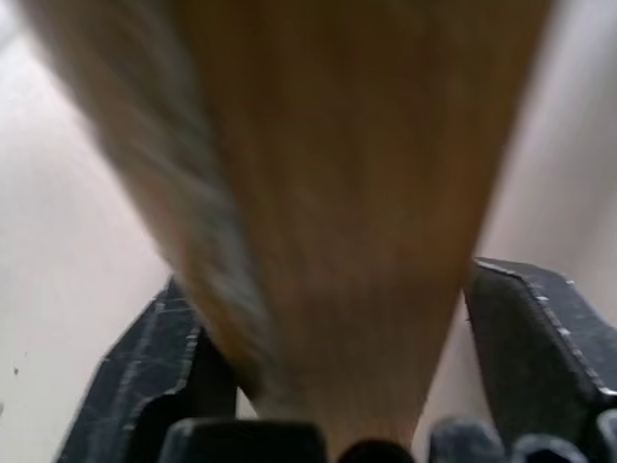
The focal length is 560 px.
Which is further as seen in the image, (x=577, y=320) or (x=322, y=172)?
(x=577, y=320)

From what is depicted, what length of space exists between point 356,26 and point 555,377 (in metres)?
0.05

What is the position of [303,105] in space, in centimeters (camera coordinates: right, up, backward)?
(0.0, 1.1, -4.8)

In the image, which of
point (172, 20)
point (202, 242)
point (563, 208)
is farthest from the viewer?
point (563, 208)

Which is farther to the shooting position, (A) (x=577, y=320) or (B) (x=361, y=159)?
(A) (x=577, y=320)

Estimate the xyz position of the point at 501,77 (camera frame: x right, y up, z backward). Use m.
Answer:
(0.017, 0.014, -0.050)

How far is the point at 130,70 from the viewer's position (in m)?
0.05

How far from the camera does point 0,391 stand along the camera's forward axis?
16.4 centimetres

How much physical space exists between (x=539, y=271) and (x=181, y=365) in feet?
0.21

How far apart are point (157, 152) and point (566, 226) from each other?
8.8 cm

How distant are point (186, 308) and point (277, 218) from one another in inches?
1.10

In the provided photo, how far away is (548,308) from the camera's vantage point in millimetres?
78

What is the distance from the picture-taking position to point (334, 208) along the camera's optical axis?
58 mm

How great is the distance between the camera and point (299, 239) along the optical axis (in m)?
0.06

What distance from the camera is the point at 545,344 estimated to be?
7.2cm

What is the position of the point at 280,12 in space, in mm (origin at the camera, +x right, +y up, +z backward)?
(-2, 16, -42)

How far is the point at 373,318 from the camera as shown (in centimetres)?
6.5

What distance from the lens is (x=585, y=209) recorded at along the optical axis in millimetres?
111

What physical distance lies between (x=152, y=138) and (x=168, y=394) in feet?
0.10

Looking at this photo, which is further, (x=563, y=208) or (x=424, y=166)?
(x=563, y=208)

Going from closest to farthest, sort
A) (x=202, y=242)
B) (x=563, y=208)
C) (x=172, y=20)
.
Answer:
(x=172, y=20) → (x=202, y=242) → (x=563, y=208)

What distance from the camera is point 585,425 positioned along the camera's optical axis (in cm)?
6.3

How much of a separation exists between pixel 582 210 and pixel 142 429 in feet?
0.30
